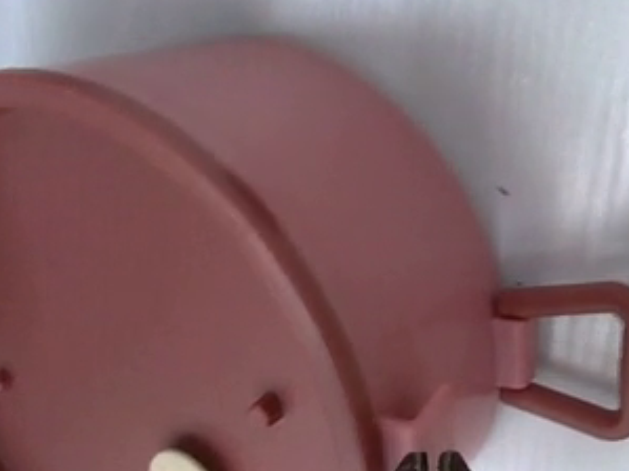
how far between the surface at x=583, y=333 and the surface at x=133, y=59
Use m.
0.120 m
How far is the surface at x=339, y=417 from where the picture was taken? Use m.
0.157 m
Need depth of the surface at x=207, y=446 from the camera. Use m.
0.191 m
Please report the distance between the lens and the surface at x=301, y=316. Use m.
0.155 m
